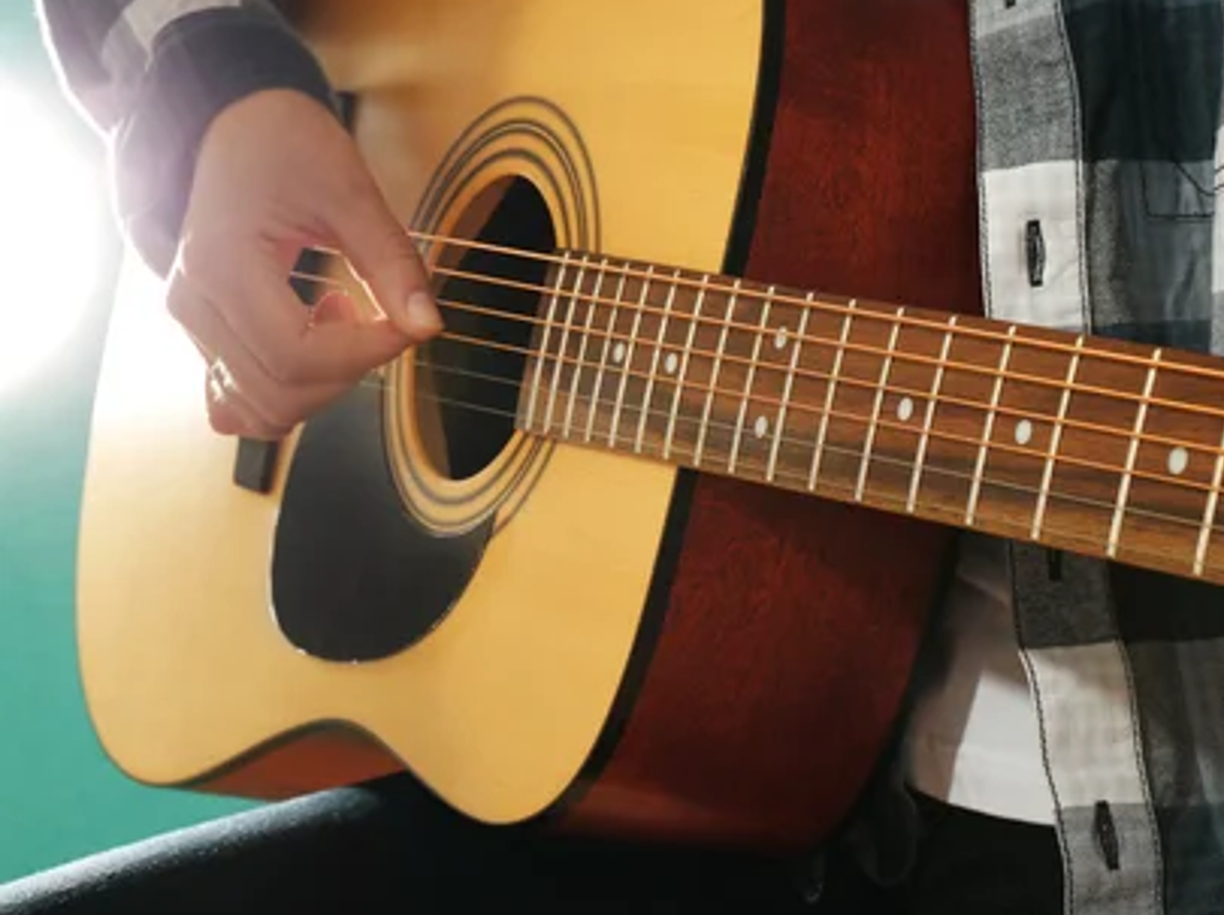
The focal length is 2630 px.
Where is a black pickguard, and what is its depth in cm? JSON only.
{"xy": [361, 545], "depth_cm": 85.8}
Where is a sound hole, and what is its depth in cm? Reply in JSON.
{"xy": [485, 330], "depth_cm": 83.4}
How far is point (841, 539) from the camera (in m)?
0.76
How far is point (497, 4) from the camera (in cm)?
85.3
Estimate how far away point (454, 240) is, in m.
0.85
